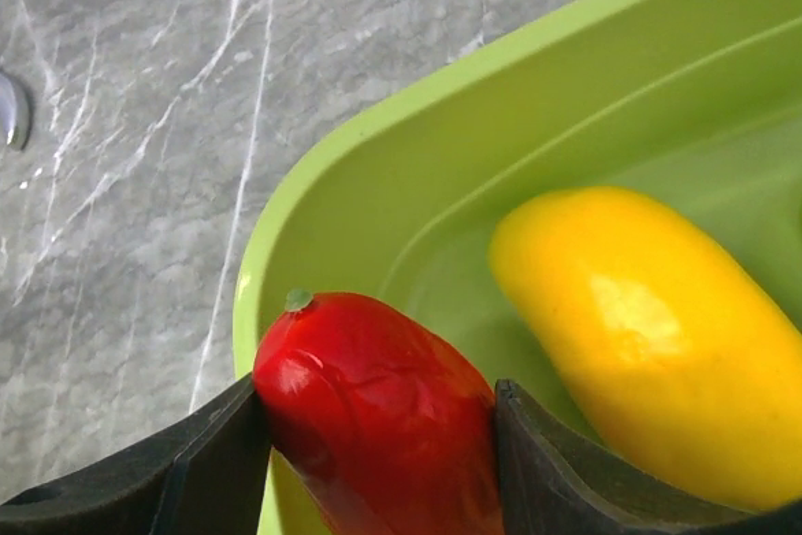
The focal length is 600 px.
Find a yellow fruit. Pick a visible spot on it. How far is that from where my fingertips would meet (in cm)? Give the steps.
Where the fingertips would meet: pixel (384, 389), depth ≈ 14.9 cm
Yellow fruit: pixel (705, 389), depth ≈ 15.4 cm
Forward = object depth - fingertip depth = 15.4 - 14.9 = 0.5 cm
Right of the fingertips ≈ 8.3 cm
Down from the fingertips ≈ 0.1 cm
Straight-line distance = √(forward² + right² + down²) = √(0.5² + 8.3² + 0.1²) = 8.3 cm
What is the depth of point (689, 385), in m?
0.15
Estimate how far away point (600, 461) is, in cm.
9.2
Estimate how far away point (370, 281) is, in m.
0.21
